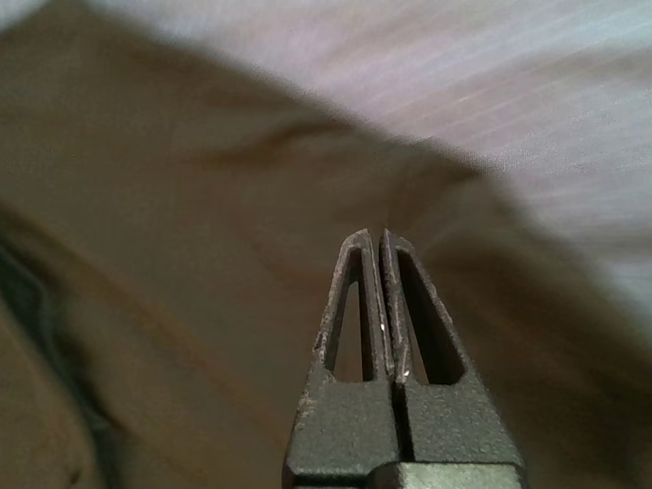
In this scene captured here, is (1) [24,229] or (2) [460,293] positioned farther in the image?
(1) [24,229]

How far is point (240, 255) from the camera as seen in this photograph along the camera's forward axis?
0.639 ft

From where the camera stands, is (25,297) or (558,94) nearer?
(558,94)

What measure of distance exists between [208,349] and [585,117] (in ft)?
0.585

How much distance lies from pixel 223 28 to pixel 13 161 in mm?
126

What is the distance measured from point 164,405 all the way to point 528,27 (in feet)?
0.722

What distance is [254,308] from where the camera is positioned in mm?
194

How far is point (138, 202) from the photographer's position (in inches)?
8.00

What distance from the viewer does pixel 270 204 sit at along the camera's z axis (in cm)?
19.2

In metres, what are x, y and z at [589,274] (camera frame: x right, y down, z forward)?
(0.096, 0.011, 0.155)

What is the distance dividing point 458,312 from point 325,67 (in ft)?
0.371

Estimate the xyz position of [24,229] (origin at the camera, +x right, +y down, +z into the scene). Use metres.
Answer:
(-0.152, -0.008, 0.224)

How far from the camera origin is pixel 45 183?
21.7cm

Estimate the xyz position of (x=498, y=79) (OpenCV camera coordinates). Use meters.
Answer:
(0.065, -0.063, 0.163)

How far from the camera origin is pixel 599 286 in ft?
0.500

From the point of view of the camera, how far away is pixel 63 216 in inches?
8.43

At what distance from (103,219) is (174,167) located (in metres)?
0.044

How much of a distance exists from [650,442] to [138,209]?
0.219 m

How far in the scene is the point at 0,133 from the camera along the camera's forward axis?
0.225m

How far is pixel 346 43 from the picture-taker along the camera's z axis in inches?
7.09
